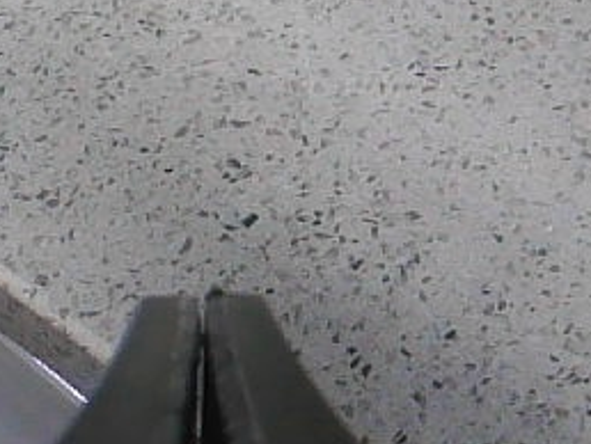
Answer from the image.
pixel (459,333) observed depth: 23.8 cm
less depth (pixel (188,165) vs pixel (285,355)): pixel (285,355)
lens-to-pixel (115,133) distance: 25.0 cm
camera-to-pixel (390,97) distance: 26.3 cm
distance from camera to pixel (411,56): 26.9 cm
